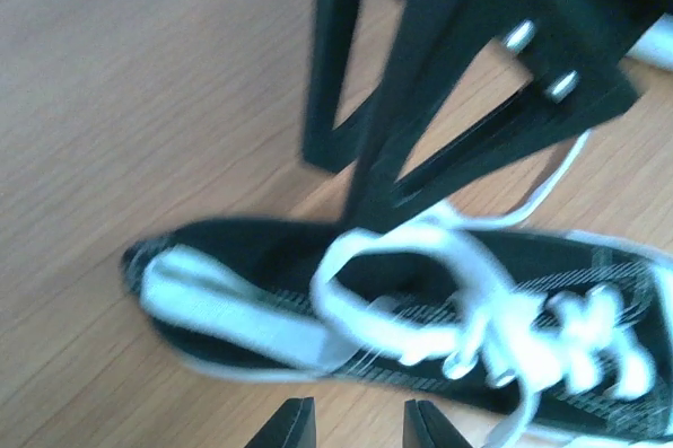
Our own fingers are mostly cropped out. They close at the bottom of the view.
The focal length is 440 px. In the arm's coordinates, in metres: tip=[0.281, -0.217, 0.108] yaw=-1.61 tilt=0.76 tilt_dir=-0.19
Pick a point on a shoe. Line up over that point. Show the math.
Shoe: pixel (578, 335)
Where the gripper would land: (329, 419)
Offset right in the image: about 0.085 m
Offset up in the image: about 0.029 m
Image right, in the arm's axes = (cos(yaw), sin(yaw)) = (cos(-1.61), sin(-1.61)) = (-0.039, -0.999)
Image up, in the arm's axes = (-sin(yaw), cos(yaw)) = (0.999, -0.039)
Move = offset right * image right + offset up * image up = 0.085 * (-0.039, -0.999) + 0.029 * (0.999, -0.039) = (0.026, -0.086) m
Target = tip + move = (0.281, -0.217) + (0.026, -0.086) = (0.307, -0.303) m
Length of the move = sqrt(0.026^2 + (-0.086)^2) = 0.090 m
Lined up before moving (within 0.02 m)? 0.090 >= 0.02, so no
